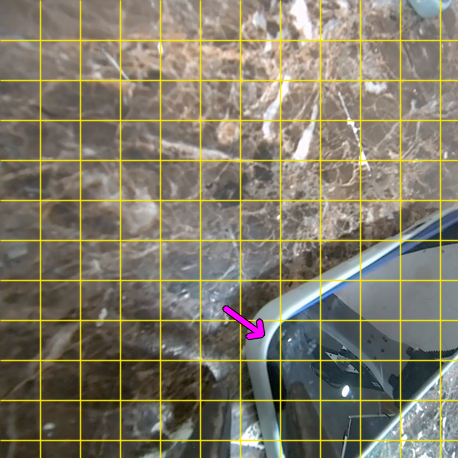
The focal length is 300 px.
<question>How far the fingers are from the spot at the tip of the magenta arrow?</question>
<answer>20 mm.</answer>
